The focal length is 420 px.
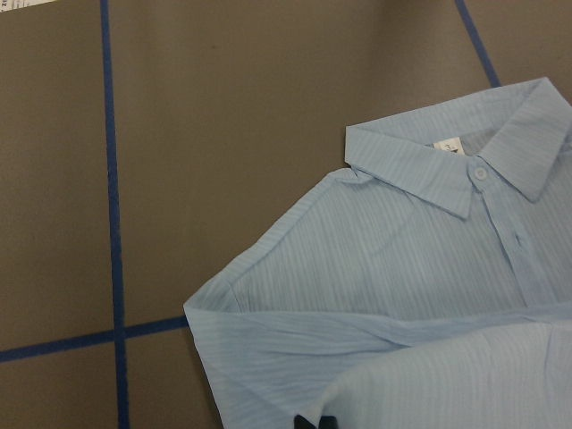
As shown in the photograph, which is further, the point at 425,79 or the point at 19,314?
the point at 425,79

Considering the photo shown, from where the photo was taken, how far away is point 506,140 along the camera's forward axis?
399 millimetres

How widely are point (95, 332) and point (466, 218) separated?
0.345m

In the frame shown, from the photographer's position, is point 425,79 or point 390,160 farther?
point 425,79

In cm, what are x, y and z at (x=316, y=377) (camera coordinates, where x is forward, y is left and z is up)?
(33.9, -2.5, -13.1)

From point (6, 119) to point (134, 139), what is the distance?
15.1 centimetres

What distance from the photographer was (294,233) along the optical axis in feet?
1.255

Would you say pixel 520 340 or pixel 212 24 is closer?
pixel 520 340

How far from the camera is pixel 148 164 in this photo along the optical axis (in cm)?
41.7

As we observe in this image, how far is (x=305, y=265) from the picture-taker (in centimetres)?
37.1

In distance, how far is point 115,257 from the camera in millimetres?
387

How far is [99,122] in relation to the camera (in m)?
0.438

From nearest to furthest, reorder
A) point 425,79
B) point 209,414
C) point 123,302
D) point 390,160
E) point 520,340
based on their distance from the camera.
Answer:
point 520,340, point 209,414, point 123,302, point 390,160, point 425,79

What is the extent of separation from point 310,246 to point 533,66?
0.297 metres

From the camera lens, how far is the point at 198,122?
42.9cm

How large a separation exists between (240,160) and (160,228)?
0.333 feet

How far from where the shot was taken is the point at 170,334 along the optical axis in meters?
0.361

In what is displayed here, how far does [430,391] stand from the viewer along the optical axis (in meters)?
0.258

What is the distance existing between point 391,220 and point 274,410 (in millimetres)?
191

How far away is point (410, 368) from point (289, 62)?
1.081 feet

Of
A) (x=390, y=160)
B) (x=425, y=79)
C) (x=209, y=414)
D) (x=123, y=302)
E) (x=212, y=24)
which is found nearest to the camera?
(x=209, y=414)

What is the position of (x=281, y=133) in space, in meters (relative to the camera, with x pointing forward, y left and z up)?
(0.419, 0.005, 0.084)

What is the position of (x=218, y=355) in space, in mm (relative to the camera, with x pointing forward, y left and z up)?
(349, 57, -116)
